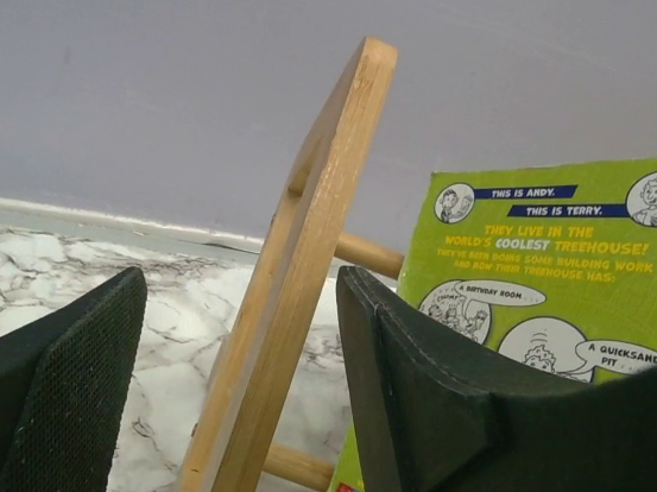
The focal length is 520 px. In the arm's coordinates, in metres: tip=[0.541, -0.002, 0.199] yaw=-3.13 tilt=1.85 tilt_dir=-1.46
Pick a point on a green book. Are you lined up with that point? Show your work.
Green book: pixel (580, 263)
Going straight down, the gripper lands: below the image
Gap right in the image ≈ 0.136 m
Gap up in the image ≈ 0.043 m
Image right, in the arm's axes = (cos(yaw), sin(yaw)) = (cos(-3.13), sin(-3.13)) = (-1.000, -0.012)
Image up, in the arm's axes = (-sin(yaw), cos(yaw)) = (0.012, -1.000)
Move = gap right × image right + gap up × image up = 0.136 × (-1.000, -0.012) + 0.043 × (0.012, -1.000) = (-0.135, -0.045) m
New position = tip + move = (0.541, -0.002) + (-0.135, -0.045) = (0.406, -0.047) m
Length of the move = √((-0.135)² + (-0.045)²) = 0.142 m
Lined up (within 0.02 m)? 0.142 ≥ 0.02, so no
